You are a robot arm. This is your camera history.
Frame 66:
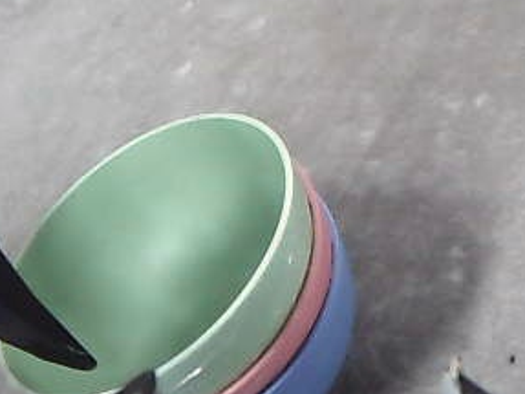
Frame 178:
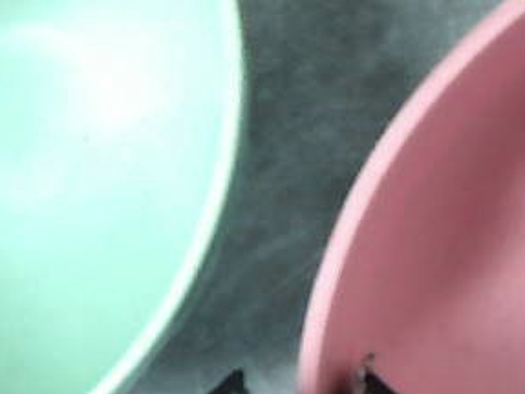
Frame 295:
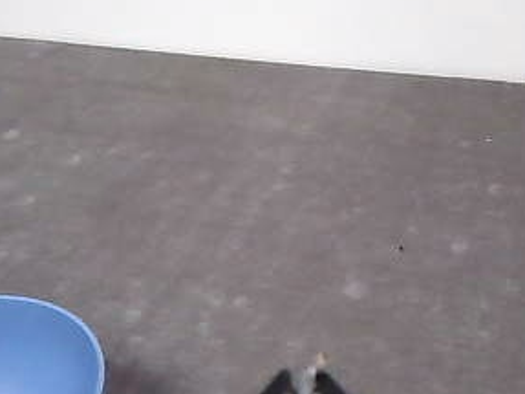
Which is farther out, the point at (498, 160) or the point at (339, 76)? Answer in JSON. {"result": "point at (339, 76)"}
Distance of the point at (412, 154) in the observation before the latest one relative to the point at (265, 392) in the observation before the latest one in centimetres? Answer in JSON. {"result_cm": 10.0}
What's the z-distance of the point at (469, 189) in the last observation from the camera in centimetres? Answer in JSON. {"result_cm": 62.9}
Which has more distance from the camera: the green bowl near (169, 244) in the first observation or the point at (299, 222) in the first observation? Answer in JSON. {"result": "green bowl near (169, 244) in the first observation"}
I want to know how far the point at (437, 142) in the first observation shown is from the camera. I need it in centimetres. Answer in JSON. {"result_cm": 45.7}
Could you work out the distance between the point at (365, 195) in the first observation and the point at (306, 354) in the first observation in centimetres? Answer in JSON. {"result_cm": 15.3}
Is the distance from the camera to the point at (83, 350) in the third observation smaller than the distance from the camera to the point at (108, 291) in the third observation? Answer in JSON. {"result": true}
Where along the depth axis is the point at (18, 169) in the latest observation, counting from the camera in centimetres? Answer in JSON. {"result_cm": 68.8}
